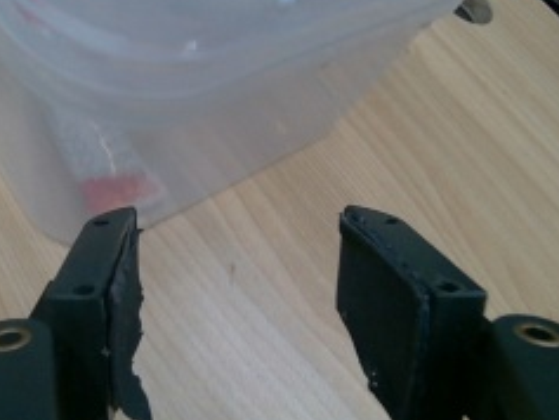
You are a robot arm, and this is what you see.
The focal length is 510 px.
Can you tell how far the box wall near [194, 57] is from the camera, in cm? Depth: 11.4cm.
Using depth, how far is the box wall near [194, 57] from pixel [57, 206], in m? Close to 0.111m.
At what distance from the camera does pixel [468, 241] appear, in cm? The depth is 28.5cm.
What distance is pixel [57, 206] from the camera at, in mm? 194mm, roughly.
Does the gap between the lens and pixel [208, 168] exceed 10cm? Yes
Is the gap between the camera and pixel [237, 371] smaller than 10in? Yes
